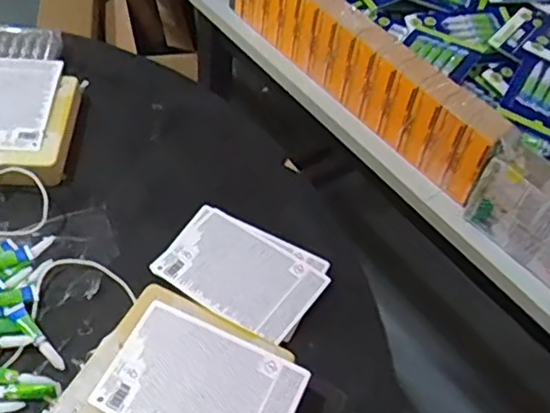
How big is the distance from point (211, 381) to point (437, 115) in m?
0.410

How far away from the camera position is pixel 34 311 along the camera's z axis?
0.618 m

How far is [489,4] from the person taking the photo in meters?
1.023

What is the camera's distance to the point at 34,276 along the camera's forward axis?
2.097 feet

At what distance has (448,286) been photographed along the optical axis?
4.881ft

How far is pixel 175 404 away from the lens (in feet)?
1.773

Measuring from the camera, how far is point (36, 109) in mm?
757

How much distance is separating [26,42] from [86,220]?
12.80 inches

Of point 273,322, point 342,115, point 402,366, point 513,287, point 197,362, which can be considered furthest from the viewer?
point 402,366

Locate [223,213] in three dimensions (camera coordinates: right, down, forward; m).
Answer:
(-0.062, 0.009, 0.727)

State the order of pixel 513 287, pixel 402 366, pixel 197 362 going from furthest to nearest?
pixel 402 366 → pixel 513 287 → pixel 197 362

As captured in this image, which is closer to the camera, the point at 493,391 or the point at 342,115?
the point at 342,115

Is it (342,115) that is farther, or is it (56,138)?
(342,115)

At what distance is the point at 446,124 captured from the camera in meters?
0.729

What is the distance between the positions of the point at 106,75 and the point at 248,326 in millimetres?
462

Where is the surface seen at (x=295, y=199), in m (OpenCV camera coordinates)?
(0.026, -0.009, 0.774)

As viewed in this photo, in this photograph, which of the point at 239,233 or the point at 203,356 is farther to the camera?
the point at 239,233

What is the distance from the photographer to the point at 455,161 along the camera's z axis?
2.453 feet

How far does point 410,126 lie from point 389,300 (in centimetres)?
78.1

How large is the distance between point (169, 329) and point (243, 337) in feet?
0.235

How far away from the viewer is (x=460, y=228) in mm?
755

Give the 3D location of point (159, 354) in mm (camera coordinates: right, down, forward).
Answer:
(-108, 138, 565)

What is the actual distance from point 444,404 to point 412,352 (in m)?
0.133
